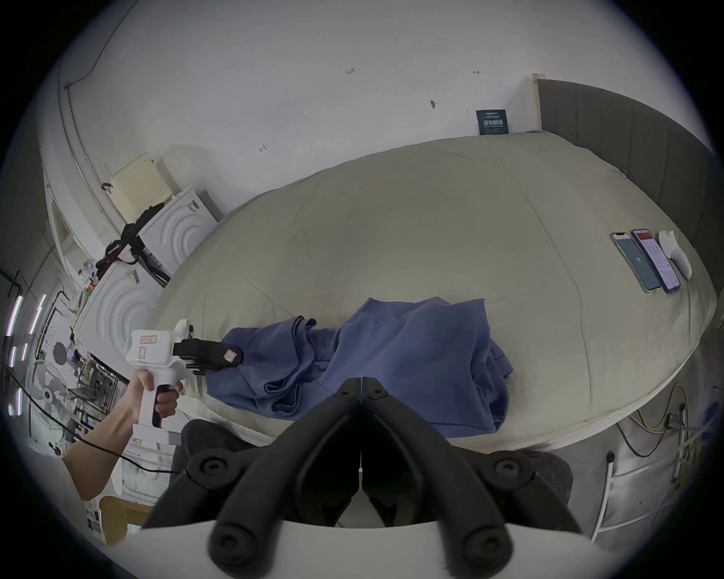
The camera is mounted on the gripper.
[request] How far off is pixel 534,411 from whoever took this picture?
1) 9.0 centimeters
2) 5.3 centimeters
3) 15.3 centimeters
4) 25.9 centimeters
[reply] 3
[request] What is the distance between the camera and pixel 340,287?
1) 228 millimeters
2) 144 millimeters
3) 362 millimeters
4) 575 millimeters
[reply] 3
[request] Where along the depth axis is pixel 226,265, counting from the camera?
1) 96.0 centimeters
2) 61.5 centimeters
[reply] 2
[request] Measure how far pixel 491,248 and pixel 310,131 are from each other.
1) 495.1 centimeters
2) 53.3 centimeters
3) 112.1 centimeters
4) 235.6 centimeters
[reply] 3
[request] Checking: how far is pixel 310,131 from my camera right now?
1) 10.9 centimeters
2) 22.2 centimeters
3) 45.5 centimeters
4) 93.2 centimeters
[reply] 4
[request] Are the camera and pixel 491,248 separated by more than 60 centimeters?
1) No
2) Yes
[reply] 1
